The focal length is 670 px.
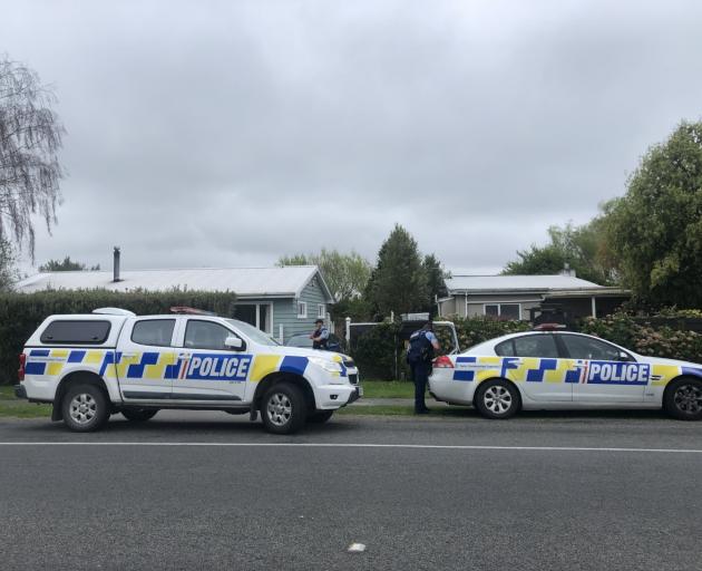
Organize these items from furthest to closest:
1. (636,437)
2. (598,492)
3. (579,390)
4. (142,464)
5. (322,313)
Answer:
(322,313), (579,390), (636,437), (142,464), (598,492)

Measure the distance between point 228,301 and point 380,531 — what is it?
1458 cm

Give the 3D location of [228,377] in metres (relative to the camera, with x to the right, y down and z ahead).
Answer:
(-1.83, 1.38, 10.06)

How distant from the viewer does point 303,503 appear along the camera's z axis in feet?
19.6

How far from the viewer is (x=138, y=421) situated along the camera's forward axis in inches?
462

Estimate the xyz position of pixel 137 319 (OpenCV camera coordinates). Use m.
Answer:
(-3.39, 0.54, 10.69)

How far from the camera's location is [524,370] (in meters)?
11.6

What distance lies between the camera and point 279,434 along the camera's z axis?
32.5ft

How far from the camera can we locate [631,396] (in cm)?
1136

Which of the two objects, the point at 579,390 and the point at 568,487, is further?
the point at 579,390

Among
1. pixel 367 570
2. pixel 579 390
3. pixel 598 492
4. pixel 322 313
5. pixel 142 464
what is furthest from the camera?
pixel 322 313

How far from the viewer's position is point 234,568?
14.5 ft

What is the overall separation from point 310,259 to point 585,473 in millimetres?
50839

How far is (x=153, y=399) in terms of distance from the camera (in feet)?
33.6

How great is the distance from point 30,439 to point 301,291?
15595mm

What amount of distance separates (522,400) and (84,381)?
23.7 feet

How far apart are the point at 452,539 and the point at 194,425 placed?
715 cm

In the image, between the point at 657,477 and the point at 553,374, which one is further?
the point at 553,374

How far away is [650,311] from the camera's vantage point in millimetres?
26125

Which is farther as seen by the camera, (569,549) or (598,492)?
(598,492)

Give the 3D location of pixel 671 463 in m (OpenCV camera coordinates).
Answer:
(3.63, 2.01, 7.61)

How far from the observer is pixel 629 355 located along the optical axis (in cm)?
1155

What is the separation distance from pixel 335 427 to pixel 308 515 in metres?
5.18
